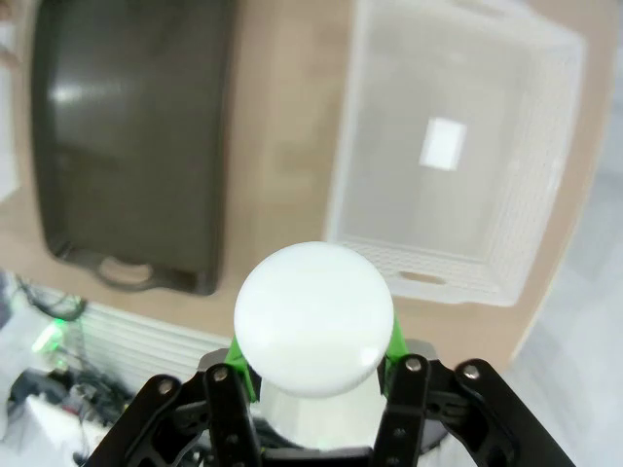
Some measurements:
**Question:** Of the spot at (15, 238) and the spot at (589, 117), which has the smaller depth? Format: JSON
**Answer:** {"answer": "spot at (589, 117)"}

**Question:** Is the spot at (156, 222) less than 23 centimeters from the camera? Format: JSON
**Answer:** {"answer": false}

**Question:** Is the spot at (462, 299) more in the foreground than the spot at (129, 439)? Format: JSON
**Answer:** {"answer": false}

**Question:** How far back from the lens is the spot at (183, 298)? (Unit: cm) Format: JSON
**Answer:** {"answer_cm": 46.4}

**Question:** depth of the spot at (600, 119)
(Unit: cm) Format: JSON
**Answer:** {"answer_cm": 30.9}

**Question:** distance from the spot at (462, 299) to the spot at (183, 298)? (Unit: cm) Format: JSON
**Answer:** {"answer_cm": 35.9}

